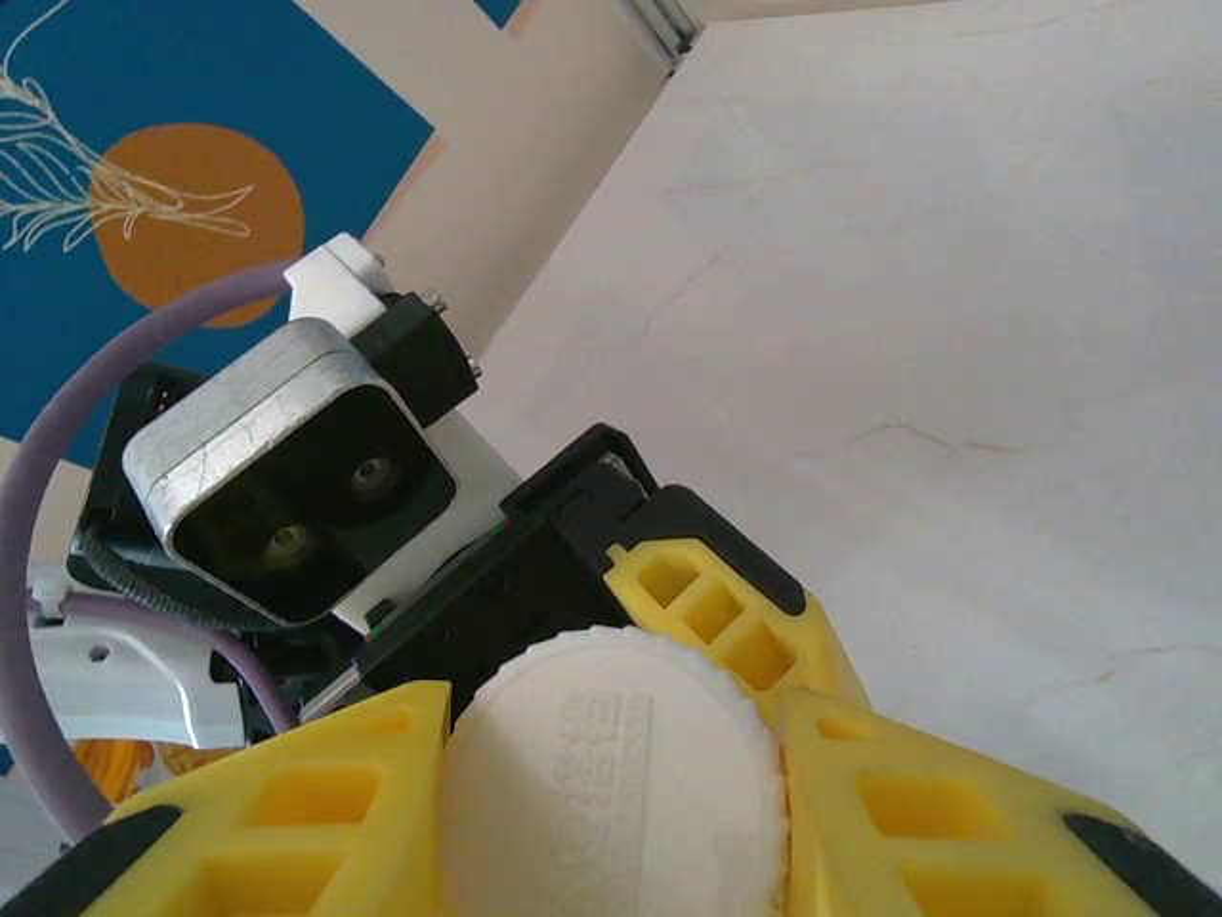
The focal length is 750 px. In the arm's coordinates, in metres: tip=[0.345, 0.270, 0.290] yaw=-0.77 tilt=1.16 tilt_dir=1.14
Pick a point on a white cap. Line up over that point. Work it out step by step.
White cap: pixel (613, 784)
Spot straight below the gripper: (618, 726)
Gap right in the image ≈ 0.009 m
Gap up in the image ≈ -0.009 m
Image right, in the arm's axes = (cos(yaw), sin(yaw)) = (cos(-0.77), sin(-0.77)) = (0.718, -0.696)
Image up, in the arm's axes = (-sin(yaw), cos(yaw)) = (0.696, 0.718)
Move = gap right × image right + gap up × image up = 0.009 × (0.718, -0.696) + (-0.009) × (0.696, 0.718) = (0.000, -0.013) m
Target = tip + move = (0.345, 0.270) + (0.000, -0.013) = (0.345, 0.257) m
Distance to move = √(0.000² + (-0.013)²) = 0.013 m
Lined up before the move (within 0.02 m)? 0.013 < 0.02, so yes
